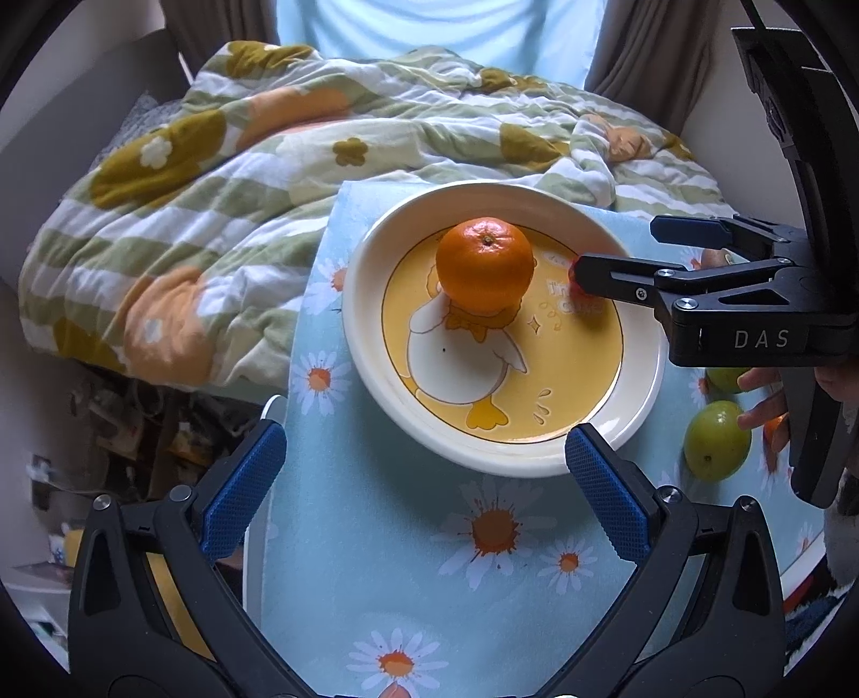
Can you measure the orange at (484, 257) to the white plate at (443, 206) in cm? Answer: 7.5 centimetres
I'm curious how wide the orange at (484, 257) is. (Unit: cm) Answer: 5.5 centimetres
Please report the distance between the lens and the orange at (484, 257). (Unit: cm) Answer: 17.2 centimetres
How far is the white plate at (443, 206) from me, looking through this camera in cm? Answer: 22.6 centimetres
